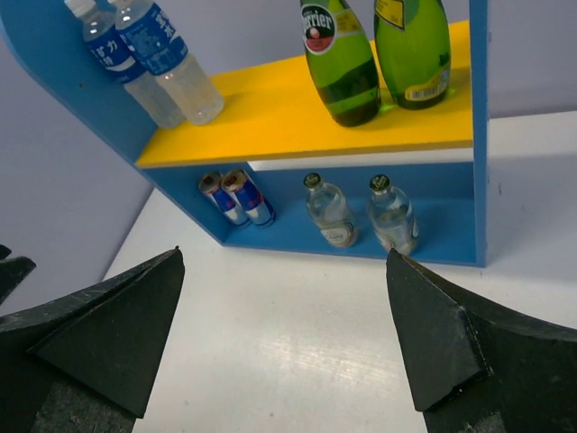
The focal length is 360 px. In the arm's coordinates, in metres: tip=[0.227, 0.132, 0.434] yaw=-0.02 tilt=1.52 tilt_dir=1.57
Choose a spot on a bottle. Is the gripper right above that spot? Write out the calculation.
Bottle: pixel (337, 49)
Where the gripper would land: (429, 408)
Gap right in the image: about 0.021 m, ignoring height (the point only appears left of the landing spot because of the viewpoint)
Gap up in the image: about 0.248 m
Image right, in the arm's axes = (cos(yaw), sin(yaw)) = (cos(-0.02), sin(-0.02)) = (1.000, -0.020)
Image up, in the arm's axes = (-sin(yaw), cos(yaw)) = (0.020, 1.000)
Move = gap right * image right + gap up * image up = 0.021 * (1.000, -0.020) + 0.248 * (0.020, 1.000) = (0.026, 0.248) m
Goal = tip + move = (0.227, 0.132) + (0.026, 0.248) = (0.253, 0.380) m
Distance to move = sqrt(0.026^2 + 0.248^2) = 0.249 m
Lined up (within 0.02 m)? 0.249 >= 0.02, so no
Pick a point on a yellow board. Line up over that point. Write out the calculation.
Yellow board: pixel (275, 117)
Where the gripper would land: (429, 408)
Gap right in the image: about -0.095 m
Gap up in the image: about 0.314 m
Image right, in the arm's axes = (cos(yaw), sin(yaw)) = (cos(-0.02), sin(-0.02)) = (1.000, -0.020)
Image up, in the arm's axes = (-sin(yaw), cos(yaw)) = (0.020, 1.000)
Move = gap right * image right + gap up * image up = -0.095 * (1.000, -0.020) + 0.314 * (0.020, 1.000) = (-0.089, 0.316) m
Goal = tip + move = (0.227, 0.132) + (-0.089, 0.316) = (0.138, 0.448) m
Distance to move = sqrt((-0.089)^2 + 0.316^2) = 0.328 m
Lined up to begin with (within 0.02 m)? 0.328 >= 0.02, so no
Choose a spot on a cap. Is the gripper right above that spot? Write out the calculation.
Cap: pixel (380, 184)
Where the gripper would land: (429, 408)
Gap right in the image: about 0.011 m, ignoring height (the point only appears left of the landing spot because of the viewpoint)
Gap up in the image: about 0.236 m
Image right, in the arm's axes = (cos(yaw), sin(yaw)) = (cos(-0.02), sin(-0.02)) = (1.000, -0.020)
Image up, in the arm's axes = (-sin(yaw), cos(yaw)) = (0.020, 1.000)
Move = gap right * image right + gap up * image up = 0.011 * (1.000, -0.020) + 0.236 * (0.020, 1.000) = (0.016, 0.236) m
Goal = tip + move = (0.227, 0.132) + (0.016, 0.236) = (0.243, 0.368) m
Distance to move = sqrt(0.016^2 + 0.236^2) = 0.237 m
Lined up (within 0.02 m)? 0.237 >= 0.02, so no
